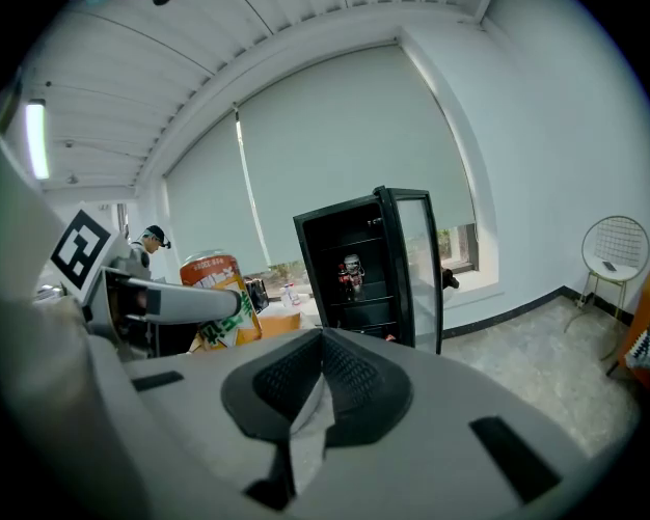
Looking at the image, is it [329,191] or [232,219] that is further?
[232,219]

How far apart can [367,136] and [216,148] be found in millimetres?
1555

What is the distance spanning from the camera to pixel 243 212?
4.418 feet

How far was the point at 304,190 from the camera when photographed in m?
1.16

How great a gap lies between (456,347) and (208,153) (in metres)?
2.94

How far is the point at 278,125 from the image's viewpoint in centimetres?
107.3

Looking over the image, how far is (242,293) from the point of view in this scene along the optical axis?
0.15 m

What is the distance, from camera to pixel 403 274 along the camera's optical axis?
52.1 cm

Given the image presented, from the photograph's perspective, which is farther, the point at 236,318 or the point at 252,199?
the point at 252,199

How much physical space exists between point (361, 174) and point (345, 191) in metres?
0.17

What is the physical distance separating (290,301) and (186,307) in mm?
1272

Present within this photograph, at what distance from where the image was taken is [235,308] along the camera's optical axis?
0.13m

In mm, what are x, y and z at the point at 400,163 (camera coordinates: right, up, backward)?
(531, 680, -934)

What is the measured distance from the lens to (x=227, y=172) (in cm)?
130.0

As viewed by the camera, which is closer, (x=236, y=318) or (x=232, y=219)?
(x=236, y=318)

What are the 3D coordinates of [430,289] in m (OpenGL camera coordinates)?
(0.573, -0.162, -0.753)

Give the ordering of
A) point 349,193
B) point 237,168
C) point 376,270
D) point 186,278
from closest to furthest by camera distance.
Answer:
point 186,278 < point 376,270 < point 349,193 < point 237,168

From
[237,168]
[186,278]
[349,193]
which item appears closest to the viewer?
[186,278]

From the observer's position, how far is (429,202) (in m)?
0.66

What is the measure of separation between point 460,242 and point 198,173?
2.86m

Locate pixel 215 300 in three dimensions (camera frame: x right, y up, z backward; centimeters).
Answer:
(-8.9, -3.3, -11.1)

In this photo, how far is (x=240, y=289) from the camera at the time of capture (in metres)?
0.15

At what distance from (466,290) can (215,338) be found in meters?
1.27
